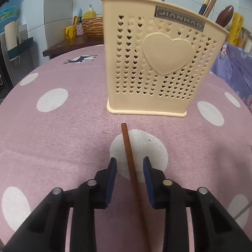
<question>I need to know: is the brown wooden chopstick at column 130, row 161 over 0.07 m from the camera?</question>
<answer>Yes.</answer>
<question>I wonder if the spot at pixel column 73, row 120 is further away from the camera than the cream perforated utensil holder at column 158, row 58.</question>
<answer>Yes.</answer>
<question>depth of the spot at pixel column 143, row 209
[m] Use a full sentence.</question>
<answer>The depth of the spot at pixel column 143, row 209 is 0.100 m.</answer>
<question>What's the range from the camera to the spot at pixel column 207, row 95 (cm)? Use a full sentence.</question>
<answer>The spot at pixel column 207, row 95 is at a depth of 24.3 cm.</answer>
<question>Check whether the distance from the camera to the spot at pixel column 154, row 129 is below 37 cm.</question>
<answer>Yes.</answer>
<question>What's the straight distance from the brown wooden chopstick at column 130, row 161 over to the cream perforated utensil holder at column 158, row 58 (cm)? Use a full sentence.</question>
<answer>The actual distance between the brown wooden chopstick at column 130, row 161 and the cream perforated utensil holder at column 158, row 58 is close to 11.8 cm.</answer>
